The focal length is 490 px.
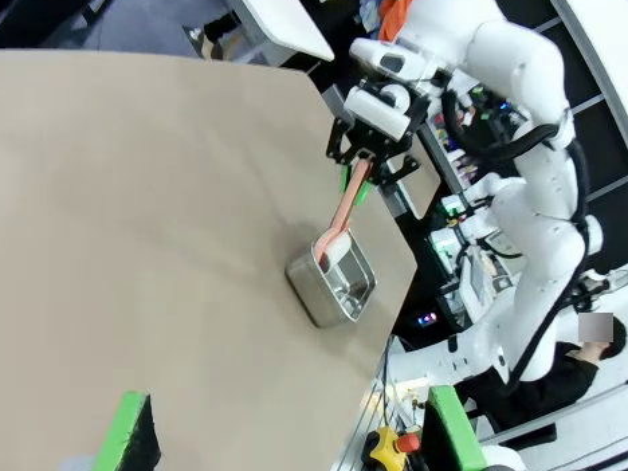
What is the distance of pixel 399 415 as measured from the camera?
1.116 m

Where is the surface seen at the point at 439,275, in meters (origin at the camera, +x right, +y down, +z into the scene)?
(0.584, 0.182, 2.209)

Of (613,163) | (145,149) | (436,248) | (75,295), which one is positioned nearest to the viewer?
(75,295)

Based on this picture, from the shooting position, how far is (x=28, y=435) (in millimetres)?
278

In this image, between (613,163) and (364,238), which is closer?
(364,238)

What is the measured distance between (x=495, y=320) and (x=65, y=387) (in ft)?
3.279

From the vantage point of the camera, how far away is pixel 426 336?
113.98 inches

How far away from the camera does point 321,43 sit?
1659mm

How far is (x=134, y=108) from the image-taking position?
555mm

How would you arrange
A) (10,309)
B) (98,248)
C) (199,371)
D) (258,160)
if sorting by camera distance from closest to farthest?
(10,309) < (98,248) < (199,371) < (258,160)

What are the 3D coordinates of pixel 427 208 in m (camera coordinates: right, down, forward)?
(0.569, -0.138, 2.401)

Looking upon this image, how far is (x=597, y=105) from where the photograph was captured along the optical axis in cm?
420.2

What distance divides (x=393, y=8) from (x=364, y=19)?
24.8 cm

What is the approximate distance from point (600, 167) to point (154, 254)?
5062mm

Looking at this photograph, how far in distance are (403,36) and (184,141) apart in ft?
1.030

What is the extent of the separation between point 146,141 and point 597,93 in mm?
4894

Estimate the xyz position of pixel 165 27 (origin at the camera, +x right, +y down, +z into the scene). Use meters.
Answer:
(-0.884, -1.284, 2.702)

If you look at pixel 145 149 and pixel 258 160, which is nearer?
pixel 145 149

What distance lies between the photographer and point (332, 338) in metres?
0.706

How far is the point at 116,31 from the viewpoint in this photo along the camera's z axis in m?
2.206

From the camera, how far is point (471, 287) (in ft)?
8.017

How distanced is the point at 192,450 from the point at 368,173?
0.429 metres
